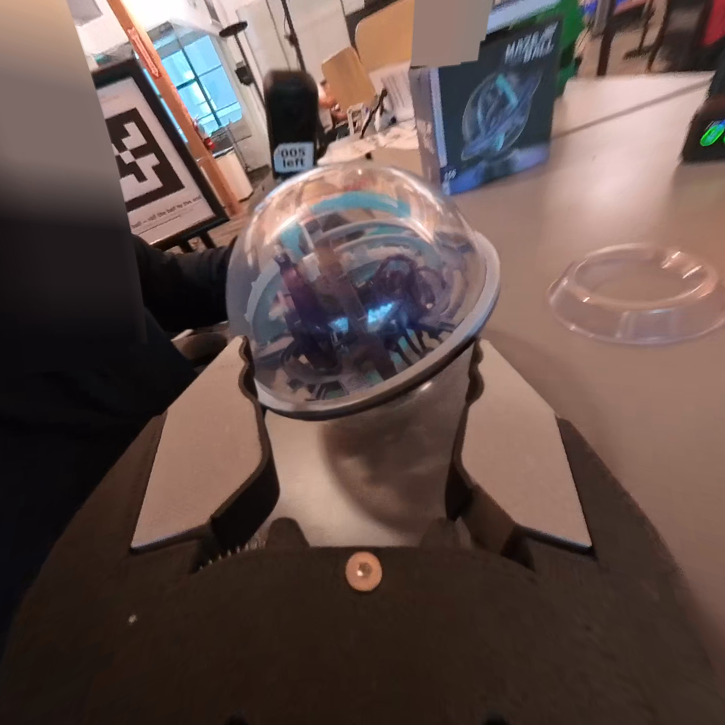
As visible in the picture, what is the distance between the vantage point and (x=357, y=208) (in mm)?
149

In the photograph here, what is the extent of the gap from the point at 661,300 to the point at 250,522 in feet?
0.91

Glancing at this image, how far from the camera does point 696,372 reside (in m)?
0.18

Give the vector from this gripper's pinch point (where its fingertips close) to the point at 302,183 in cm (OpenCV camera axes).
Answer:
(-3.1, -8.0, 0.7)

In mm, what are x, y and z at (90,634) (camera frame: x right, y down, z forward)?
(-41, 41, 46)

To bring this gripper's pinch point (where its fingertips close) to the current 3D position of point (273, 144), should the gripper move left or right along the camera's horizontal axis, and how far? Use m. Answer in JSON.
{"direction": "left", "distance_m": 0.083}

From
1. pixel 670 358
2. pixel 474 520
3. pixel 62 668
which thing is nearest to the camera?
pixel 62 668

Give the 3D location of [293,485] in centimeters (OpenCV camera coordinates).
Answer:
(-4.8, 8.5, 21.1)

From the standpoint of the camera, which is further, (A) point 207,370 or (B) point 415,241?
(B) point 415,241

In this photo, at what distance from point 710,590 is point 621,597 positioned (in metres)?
0.13

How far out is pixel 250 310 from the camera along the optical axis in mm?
149

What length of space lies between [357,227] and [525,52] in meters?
0.48

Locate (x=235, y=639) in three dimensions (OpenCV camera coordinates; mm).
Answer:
(-18, 39, 42)

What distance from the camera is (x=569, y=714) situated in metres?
0.04

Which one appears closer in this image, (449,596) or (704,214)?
(449,596)

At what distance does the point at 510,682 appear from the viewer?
0.04m

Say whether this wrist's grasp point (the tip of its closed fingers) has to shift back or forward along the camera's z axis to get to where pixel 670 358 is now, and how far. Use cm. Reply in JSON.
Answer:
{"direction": "forward", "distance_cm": 4.1}

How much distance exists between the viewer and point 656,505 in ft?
0.47

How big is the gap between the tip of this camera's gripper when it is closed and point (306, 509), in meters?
0.12

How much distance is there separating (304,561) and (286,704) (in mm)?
16

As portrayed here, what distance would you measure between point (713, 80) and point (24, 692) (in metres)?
0.63

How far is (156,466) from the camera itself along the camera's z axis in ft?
0.23

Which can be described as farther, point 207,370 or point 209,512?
point 207,370

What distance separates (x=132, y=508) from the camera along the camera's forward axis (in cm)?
6.2

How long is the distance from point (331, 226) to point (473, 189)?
0.46m

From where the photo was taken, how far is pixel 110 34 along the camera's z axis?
389.7 cm

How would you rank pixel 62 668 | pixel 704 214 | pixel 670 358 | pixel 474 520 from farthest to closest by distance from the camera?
pixel 704 214 → pixel 670 358 → pixel 474 520 → pixel 62 668
